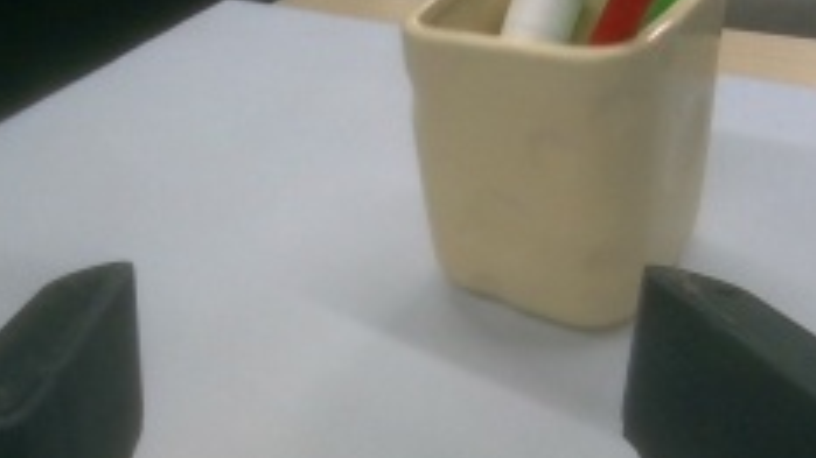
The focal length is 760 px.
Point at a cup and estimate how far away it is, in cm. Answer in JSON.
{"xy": [558, 127], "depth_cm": 22.1}
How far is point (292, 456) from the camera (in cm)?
26.0
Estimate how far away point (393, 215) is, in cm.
35.7
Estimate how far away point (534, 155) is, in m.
0.233
